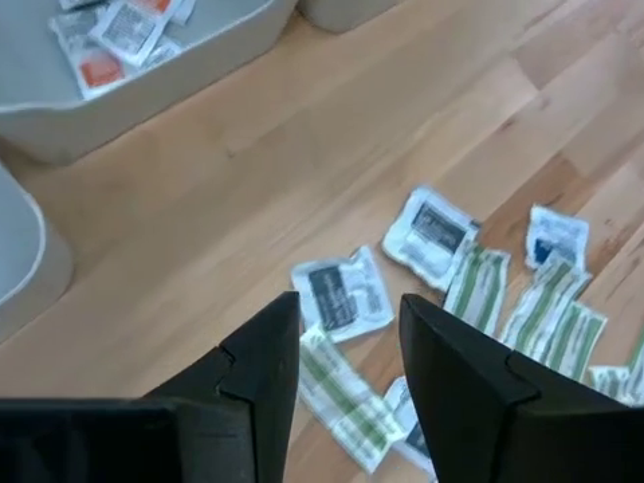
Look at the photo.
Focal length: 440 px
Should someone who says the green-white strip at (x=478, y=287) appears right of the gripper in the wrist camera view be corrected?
no
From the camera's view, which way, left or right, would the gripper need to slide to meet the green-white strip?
right
